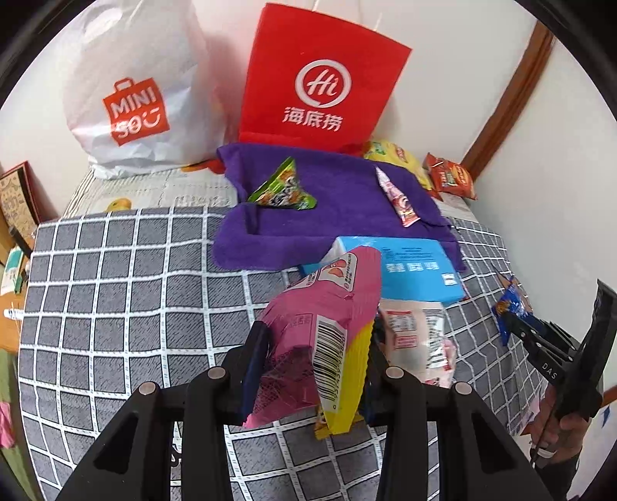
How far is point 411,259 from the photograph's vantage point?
0.235 m

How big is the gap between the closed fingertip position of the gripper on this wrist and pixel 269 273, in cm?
12.7

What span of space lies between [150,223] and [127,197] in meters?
0.088

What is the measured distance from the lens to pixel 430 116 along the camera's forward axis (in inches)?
17.73

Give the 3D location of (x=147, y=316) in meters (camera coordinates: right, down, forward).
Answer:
(-0.146, 0.046, 0.184)

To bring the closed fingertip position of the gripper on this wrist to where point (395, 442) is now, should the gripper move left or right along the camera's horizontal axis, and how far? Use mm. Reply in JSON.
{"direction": "right", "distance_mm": 24}

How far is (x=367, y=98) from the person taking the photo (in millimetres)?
301

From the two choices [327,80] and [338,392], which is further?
[327,80]

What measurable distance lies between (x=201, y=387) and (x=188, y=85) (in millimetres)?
316

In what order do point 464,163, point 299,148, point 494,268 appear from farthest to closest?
point 464,163
point 494,268
point 299,148

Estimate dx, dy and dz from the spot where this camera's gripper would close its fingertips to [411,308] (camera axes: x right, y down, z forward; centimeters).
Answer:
(9.5, 0.1, 6.2)

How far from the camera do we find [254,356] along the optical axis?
0.086 metres

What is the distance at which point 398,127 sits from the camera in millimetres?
475

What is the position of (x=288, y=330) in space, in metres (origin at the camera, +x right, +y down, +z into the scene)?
(-0.007, 0.027, 0.097)

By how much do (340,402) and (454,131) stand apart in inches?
29.04

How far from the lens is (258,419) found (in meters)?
0.113

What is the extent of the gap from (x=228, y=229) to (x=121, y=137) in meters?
0.229

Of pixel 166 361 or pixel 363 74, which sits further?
pixel 363 74

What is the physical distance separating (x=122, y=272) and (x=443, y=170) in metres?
0.698

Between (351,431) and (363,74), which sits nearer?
(351,431)

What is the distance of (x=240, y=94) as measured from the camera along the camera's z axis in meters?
0.329

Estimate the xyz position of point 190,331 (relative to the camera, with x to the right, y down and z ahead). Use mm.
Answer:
(-102, 58, 191)

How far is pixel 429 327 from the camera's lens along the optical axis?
0.176 m

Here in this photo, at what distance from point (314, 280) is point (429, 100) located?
0.586m

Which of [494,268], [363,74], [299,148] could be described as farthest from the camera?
[494,268]

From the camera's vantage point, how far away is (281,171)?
0.260 meters

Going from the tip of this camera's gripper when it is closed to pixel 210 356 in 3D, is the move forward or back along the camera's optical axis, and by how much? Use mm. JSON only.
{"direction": "forward", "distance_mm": 56}
